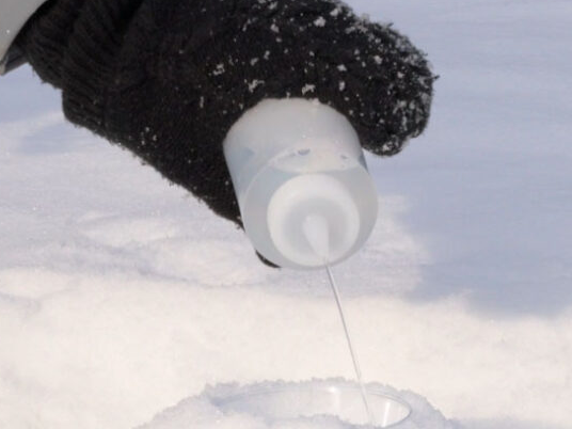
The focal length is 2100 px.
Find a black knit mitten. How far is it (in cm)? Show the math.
Pixel: (217, 61)
Edges: (18, 42), (431, 80)
Size in pixels = √((431 − 18)² + (80 − 42)²) = 415 px
True size ≈ 18.7 cm
Depth = focal length × true size / size in pixels = 2100 × 18.7 / 415 = 94.6 cm
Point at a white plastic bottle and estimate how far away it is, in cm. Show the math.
Pixel: (300, 183)
Edges: (266, 101), (334, 264)
Size in pixels = √((334 − 266)² + (264 − 101)²) = 177 px
True size ≈ 7.9 cm
Depth = focal length × true size / size in pixels = 2100 × 7.9 / 177 = 93.7 cm
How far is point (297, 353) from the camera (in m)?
1.180
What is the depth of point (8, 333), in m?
1.229
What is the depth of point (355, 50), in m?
0.938
